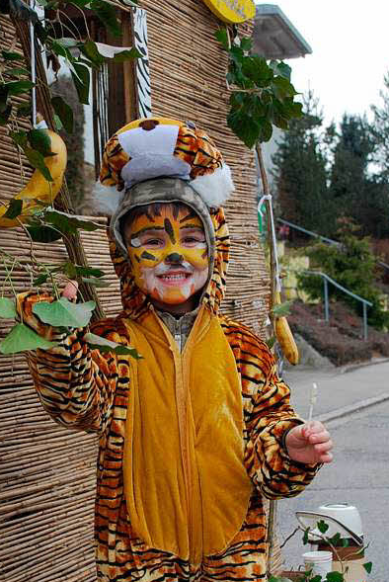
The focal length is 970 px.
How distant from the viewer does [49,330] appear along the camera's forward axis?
7.07 ft

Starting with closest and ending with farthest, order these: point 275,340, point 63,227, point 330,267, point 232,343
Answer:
1. point 63,227
2. point 232,343
3. point 275,340
4. point 330,267

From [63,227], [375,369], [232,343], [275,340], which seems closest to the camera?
[63,227]

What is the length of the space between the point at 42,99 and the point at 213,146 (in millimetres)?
537

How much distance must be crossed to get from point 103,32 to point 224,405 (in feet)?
6.57

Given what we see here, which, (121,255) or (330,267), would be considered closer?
(121,255)

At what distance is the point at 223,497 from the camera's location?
2.46 m

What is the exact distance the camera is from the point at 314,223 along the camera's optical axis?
82.8 feet

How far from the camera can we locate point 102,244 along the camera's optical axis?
345 cm

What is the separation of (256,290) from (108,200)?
196 cm

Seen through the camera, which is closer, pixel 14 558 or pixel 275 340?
pixel 14 558

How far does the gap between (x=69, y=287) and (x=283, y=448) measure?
0.67 metres

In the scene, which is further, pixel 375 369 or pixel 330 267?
pixel 330 267

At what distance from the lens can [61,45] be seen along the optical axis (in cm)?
258

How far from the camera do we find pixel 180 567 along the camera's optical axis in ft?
8.03

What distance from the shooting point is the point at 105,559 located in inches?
96.4

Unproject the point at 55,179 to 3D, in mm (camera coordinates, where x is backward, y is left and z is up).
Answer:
(-2513, 361, 291)

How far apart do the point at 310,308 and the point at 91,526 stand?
18.9 metres

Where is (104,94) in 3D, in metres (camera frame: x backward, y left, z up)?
(-3.85, 0.36, 0.78)

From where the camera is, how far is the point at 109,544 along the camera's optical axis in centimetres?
244

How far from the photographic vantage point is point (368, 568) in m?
4.33

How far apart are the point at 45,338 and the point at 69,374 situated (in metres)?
0.14

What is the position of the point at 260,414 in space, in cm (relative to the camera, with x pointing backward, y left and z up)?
(-258, -17, -33)
